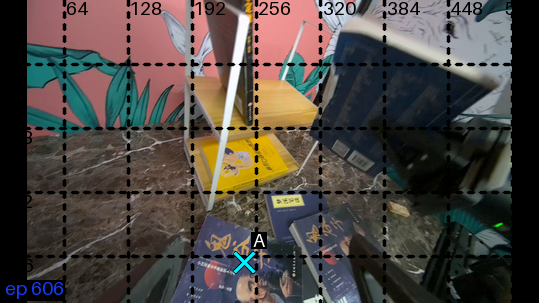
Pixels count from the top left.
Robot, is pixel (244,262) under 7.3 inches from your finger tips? No.
